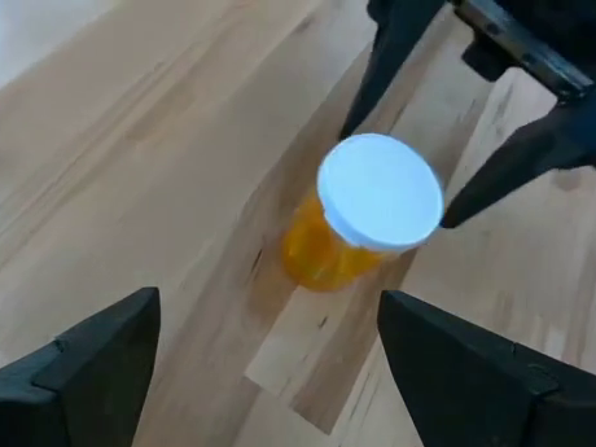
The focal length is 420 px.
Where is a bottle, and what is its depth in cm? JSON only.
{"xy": [368, 214], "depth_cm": 13.9}
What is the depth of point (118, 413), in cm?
7.7
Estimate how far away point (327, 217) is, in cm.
14.4
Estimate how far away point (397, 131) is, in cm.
25.1
